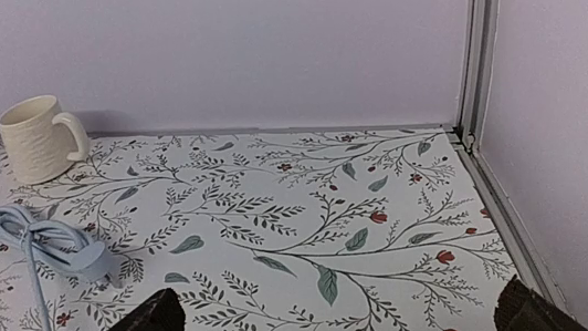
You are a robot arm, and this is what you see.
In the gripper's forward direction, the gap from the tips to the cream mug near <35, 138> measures 25 cm.
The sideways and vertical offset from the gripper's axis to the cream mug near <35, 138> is 36 cm to the left and 8 cm down.
